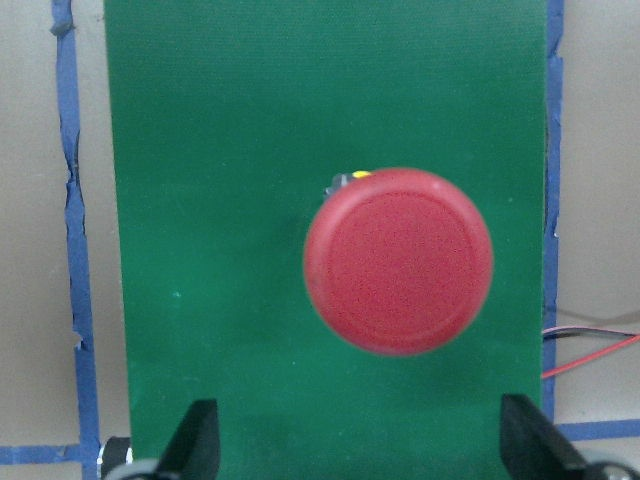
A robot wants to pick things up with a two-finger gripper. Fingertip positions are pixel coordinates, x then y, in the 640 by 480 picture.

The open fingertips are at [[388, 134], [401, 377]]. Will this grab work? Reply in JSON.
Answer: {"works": true}

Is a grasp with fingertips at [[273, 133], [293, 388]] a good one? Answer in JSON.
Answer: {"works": false, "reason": "slips"}

